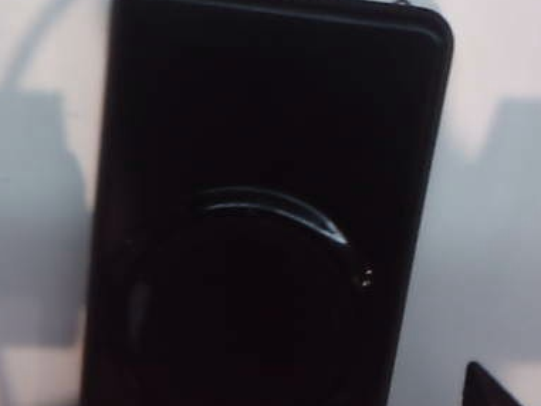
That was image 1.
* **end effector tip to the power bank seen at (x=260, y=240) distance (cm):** 4.2
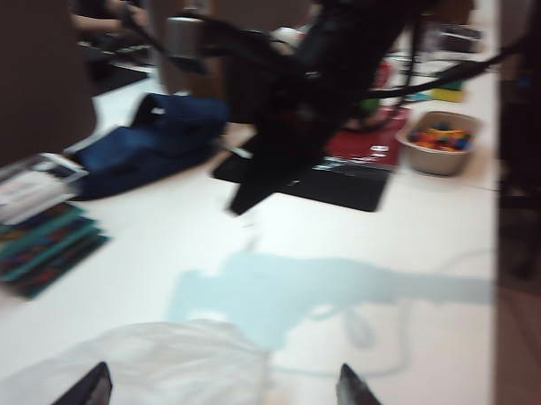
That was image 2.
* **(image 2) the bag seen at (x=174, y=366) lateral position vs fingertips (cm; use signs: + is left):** +7.6
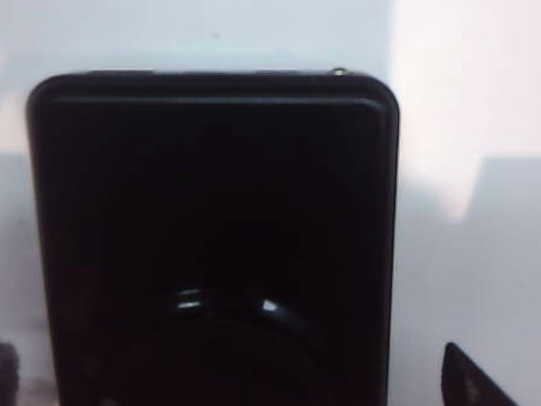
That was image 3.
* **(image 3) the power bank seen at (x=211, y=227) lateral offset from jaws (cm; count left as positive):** +0.4
